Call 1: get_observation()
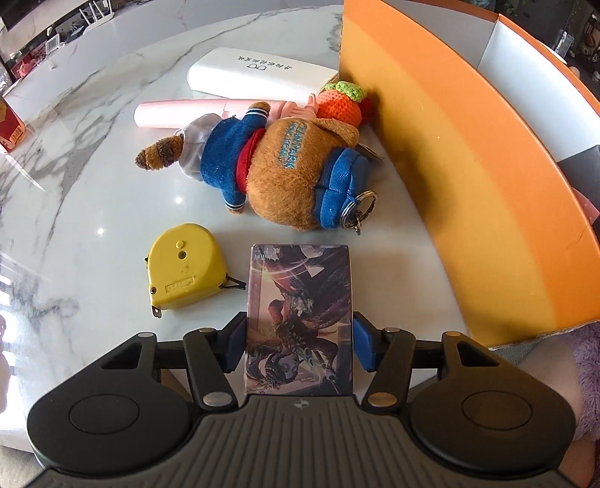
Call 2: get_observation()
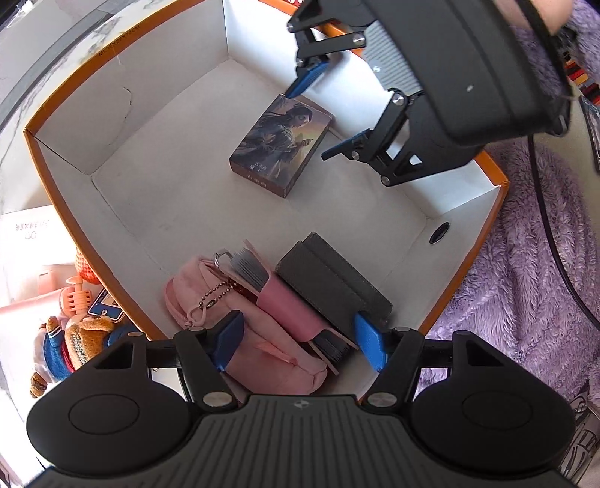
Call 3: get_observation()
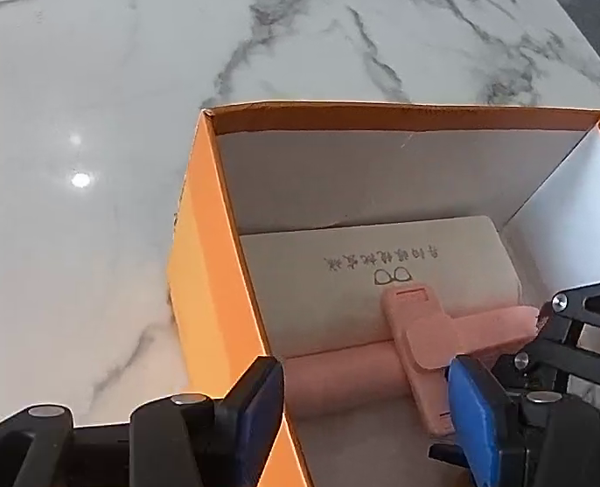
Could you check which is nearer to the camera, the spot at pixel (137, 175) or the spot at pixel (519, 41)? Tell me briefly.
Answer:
Looks like the spot at pixel (137, 175).
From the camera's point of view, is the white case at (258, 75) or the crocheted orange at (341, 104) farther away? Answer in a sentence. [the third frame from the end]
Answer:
I think the white case.
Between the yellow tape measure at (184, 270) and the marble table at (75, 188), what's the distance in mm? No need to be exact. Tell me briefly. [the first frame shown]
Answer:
176 mm
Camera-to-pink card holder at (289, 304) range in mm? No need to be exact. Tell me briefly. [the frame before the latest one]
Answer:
Somewhere near 148 mm.
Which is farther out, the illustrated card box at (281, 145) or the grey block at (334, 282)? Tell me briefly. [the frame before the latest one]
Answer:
Looks like the illustrated card box.
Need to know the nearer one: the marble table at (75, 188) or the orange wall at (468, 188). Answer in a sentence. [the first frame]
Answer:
The orange wall is the nearer one.
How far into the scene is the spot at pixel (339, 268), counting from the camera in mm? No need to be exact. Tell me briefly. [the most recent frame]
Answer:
Roughly 295 mm.
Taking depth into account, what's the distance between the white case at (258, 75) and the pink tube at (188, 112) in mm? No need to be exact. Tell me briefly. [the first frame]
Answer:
Around 72 mm, point to point.
